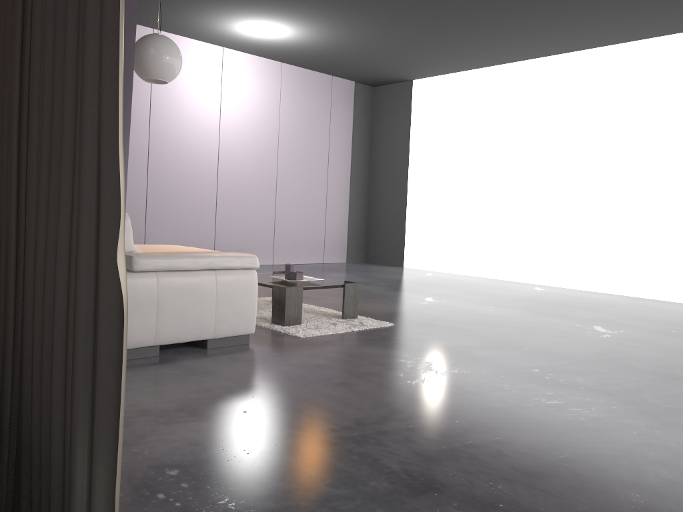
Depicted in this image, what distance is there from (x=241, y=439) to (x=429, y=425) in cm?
72

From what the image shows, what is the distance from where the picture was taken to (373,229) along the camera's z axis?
32.9 ft

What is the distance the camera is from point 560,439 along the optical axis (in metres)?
2.18

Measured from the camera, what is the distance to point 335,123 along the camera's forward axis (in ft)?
31.2

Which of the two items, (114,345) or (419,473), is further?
(419,473)

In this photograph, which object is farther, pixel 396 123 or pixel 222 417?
pixel 396 123

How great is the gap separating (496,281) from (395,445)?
245 inches

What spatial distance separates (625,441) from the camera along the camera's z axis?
86.2 inches

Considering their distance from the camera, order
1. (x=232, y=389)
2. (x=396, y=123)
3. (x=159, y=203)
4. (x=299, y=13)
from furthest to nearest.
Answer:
(x=396, y=123), (x=159, y=203), (x=299, y=13), (x=232, y=389)

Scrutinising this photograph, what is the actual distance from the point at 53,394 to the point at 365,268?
7898 millimetres

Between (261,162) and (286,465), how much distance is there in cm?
699

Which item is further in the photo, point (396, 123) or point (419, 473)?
point (396, 123)

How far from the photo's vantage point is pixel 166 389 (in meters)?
2.55

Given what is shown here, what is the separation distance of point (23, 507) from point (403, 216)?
8422 mm

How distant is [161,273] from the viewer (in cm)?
310

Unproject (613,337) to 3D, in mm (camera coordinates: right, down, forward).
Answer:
(1964, 800, 4259)

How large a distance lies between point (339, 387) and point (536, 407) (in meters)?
0.87

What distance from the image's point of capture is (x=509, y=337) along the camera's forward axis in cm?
408

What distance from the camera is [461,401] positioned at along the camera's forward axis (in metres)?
2.59

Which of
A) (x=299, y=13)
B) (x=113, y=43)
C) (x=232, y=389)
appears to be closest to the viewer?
(x=113, y=43)

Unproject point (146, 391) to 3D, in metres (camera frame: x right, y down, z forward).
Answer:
(-0.83, 0.70, 2.52)

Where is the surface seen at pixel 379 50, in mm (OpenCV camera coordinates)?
(509, -2345, 7844)

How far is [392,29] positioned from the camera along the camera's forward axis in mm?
6929
